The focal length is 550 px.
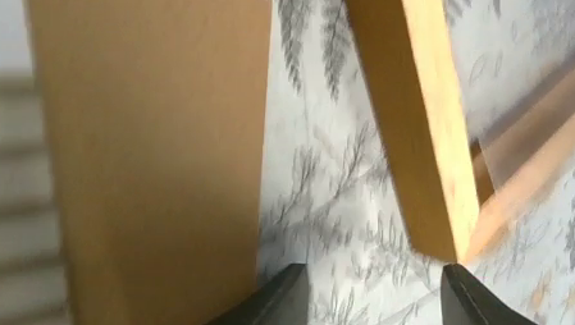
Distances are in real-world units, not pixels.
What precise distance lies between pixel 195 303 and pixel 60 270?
0.033 m

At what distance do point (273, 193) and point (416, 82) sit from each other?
0.047 metres

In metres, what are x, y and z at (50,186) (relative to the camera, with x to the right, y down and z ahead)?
(-0.043, 0.005, 0.109)

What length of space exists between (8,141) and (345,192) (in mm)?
85

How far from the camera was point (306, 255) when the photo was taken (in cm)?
15.4

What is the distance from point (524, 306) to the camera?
246 mm

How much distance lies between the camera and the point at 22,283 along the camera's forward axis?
110 millimetres

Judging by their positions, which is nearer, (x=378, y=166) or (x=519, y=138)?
(x=378, y=166)

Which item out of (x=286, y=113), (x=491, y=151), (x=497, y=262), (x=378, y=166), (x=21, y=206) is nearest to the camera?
(x=21, y=206)

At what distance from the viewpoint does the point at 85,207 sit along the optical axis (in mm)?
114

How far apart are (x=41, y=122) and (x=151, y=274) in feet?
0.129

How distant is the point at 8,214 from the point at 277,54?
66 mm

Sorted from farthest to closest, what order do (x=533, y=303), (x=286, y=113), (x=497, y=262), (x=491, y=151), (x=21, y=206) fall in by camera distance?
(x=533, y=303) > (x=497, y=262) > (x=491, y=151) > (x=286, y=113) > (x=21, y=206)

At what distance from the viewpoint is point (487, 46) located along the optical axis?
18.8 cm

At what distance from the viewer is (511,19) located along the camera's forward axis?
7.67 inches

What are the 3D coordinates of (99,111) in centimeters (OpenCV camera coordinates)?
(-3.5, -0.9, 11.2)

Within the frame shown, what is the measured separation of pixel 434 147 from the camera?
0.484 ft

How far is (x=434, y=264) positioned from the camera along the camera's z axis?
0.194 meters

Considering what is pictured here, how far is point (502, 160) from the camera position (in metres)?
0.185

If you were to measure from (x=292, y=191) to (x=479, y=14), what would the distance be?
93 mm

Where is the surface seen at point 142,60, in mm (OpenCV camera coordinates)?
(-28, -20, 116)

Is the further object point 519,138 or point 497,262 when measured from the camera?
point 497,262
